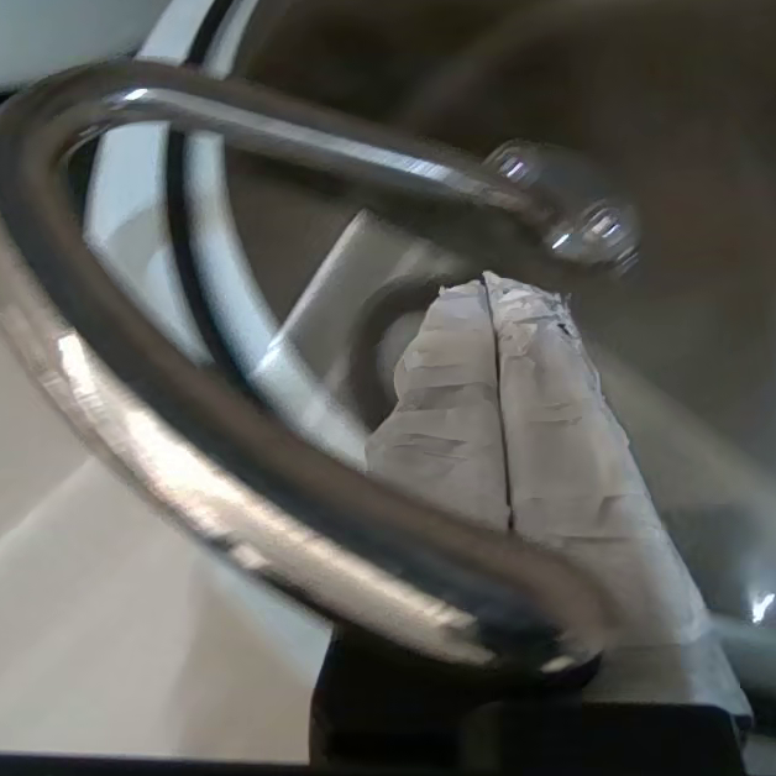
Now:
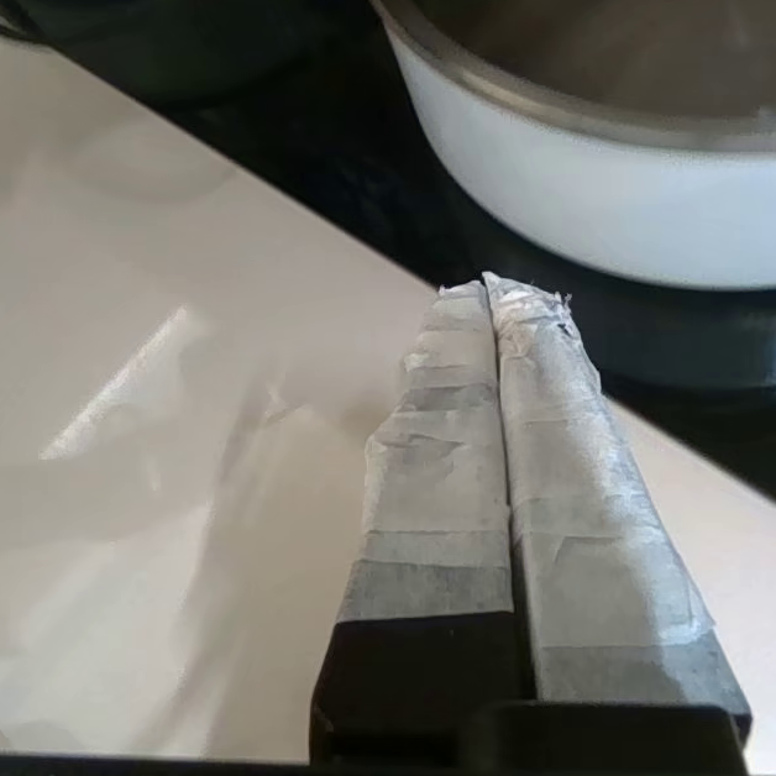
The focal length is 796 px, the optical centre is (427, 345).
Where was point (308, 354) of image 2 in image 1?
[101, 709]
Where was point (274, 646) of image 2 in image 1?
out of view
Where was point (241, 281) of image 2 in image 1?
[37, 565]
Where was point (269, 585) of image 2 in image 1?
out of view
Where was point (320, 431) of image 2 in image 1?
out of view
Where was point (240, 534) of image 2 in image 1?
out of view
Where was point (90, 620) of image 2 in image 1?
out of view
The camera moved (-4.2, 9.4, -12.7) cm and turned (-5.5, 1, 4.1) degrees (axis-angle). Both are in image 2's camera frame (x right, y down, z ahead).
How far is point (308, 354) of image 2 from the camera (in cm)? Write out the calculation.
Match in image 1: (101, 709)
Lens distortion: small
Corrected for the turn = (101, 709) rotated by (5.5, -1, -4.1) degrees = (121, 644)
Disparity in y = 644 - 354 = 290 px
Pixels from centre = 644 - 345 = 299 px
Depth = (focal length × move down - pixels from centre × move ahead) / disparity = (796 × 9.4 - 299 × (-12.7)) / 290 = (7482.4 - (-3797.3)) / 290 = 11279.7 / 290 = 38.9 cm
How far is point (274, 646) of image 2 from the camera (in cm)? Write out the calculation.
Match in image 1: out of view, so can't triangulate
Depth ≈ 33.1 cm
